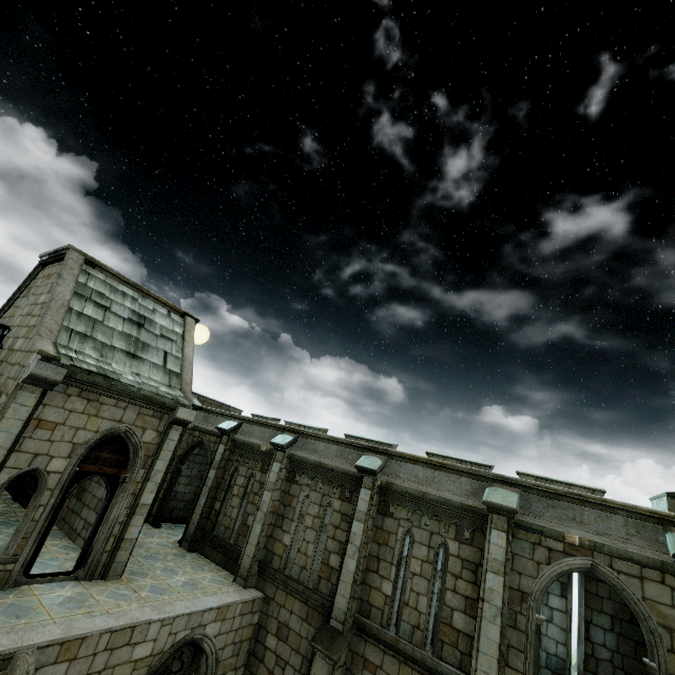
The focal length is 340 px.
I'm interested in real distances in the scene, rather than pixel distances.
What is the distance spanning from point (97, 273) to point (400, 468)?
11240 mm

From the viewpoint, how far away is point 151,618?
788cm

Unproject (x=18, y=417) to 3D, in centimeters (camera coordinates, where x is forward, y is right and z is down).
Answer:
(745, -704, 176)

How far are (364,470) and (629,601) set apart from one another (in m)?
6.27

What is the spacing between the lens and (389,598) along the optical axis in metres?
9.11

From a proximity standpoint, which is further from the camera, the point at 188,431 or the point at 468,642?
the point at 188,431

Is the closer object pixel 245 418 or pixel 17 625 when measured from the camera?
pixel 17 625

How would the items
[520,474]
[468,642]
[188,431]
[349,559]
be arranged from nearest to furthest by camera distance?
[468,642], [349,559], [520,474], [188,431]

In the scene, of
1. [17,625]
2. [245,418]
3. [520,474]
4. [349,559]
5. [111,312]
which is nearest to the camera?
[17,625]

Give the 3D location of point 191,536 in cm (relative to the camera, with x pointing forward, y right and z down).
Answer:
(1288, -558, 759)

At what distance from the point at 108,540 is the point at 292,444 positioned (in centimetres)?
586

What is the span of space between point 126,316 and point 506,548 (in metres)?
12.4

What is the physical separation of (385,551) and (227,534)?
6.34 m

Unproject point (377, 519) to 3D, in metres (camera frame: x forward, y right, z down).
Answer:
(10.16, 1.19, 5.47)

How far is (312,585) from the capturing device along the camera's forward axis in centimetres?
1030

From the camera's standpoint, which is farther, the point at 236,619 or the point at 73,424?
the point at 236,619

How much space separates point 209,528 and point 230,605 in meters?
3.91

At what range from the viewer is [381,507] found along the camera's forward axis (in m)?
10.2

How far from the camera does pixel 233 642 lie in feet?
32.3

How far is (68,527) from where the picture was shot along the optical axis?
1116 centimetres

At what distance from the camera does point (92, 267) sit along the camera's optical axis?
10508 millimetres

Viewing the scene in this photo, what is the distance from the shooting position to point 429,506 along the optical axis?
9.48 metres

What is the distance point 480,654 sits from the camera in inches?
293
